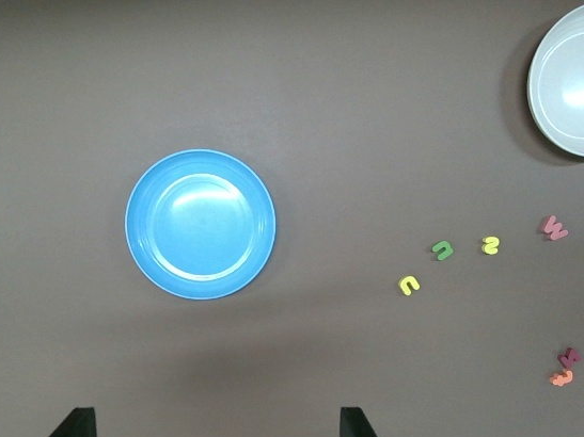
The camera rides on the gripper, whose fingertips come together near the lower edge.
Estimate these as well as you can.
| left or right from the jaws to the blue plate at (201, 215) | Left |
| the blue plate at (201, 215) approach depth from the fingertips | 16 inches |
